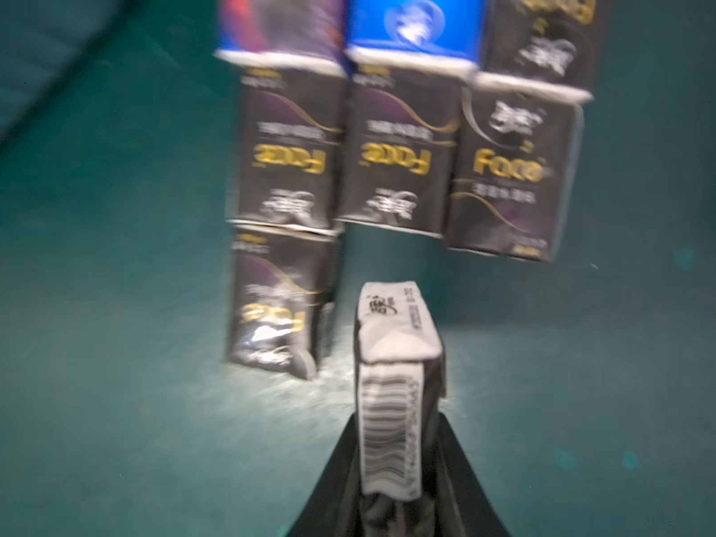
the black pack at <403, 120> depth estimate: 5.1 inches
true width of the black pack at <403, 120>: 1.9 inches
